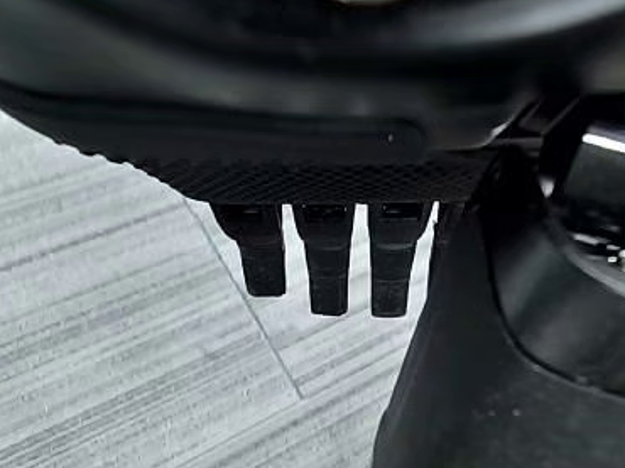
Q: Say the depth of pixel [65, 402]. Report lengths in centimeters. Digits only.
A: 57.1
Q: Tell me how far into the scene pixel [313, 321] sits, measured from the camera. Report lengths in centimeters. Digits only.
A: 65.3
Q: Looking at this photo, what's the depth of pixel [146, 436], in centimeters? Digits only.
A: 56.7
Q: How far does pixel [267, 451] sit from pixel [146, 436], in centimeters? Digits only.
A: 13.6
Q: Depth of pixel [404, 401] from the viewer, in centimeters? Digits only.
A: 6.8
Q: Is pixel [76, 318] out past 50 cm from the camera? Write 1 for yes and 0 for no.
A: 1
